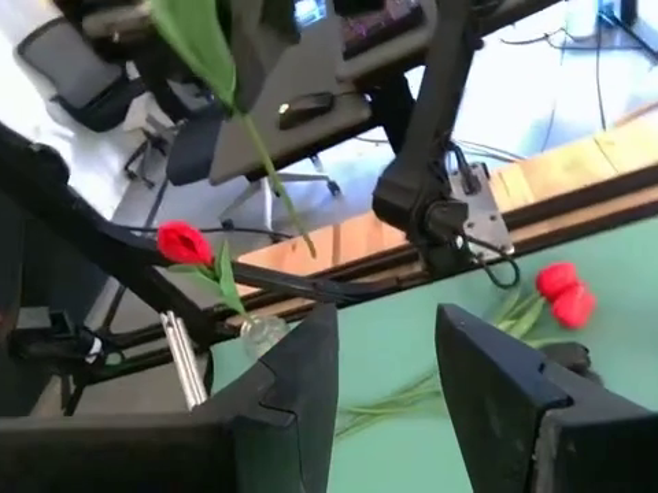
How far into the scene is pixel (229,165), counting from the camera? ~93cm
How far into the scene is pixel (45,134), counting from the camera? ~310cm
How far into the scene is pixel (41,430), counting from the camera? ~4cm
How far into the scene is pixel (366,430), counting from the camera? ~49cm
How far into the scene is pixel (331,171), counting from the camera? ~239cm
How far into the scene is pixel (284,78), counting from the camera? ~106cm
